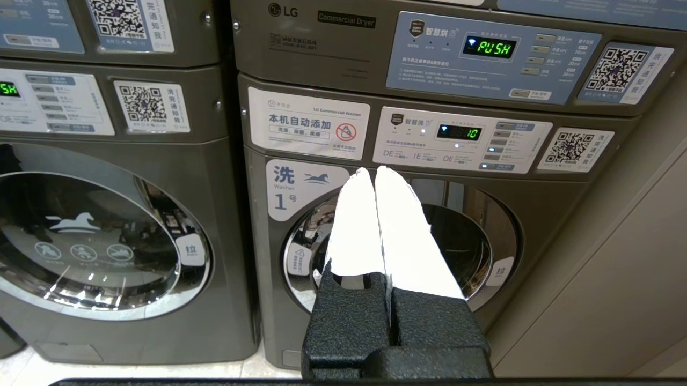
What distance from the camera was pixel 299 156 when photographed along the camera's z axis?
60.0 cm

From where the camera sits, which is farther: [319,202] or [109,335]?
[109,335]

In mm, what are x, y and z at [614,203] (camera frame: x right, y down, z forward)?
(545, 22, 700)

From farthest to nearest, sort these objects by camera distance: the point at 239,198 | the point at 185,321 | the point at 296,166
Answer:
the point at 185,321 > the point at 239,198 > the point at 296,166

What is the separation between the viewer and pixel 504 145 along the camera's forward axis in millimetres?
578

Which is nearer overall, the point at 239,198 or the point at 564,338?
the point at 239,198

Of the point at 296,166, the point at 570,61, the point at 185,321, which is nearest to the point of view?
the point at 570,61

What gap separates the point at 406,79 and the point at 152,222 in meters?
0.58

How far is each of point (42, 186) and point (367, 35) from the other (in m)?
0.66

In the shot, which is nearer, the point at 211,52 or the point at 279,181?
the point at 211,52

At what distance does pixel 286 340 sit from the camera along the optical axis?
3.348ft

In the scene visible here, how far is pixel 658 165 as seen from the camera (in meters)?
0.63

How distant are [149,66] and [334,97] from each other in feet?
0.91

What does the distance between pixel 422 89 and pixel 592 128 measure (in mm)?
305

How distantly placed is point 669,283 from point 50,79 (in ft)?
4.34

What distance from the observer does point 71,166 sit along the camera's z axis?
0.62m

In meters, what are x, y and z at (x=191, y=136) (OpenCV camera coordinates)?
(-0.265, -0.097, 0.600)

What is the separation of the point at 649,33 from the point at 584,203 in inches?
14.60

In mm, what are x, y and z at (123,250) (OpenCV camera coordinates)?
(-493, 127, 774)

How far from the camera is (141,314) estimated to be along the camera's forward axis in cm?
90.3

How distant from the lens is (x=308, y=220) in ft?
2.30

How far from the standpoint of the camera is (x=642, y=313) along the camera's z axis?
92.8 cm

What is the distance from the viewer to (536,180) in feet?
2.10
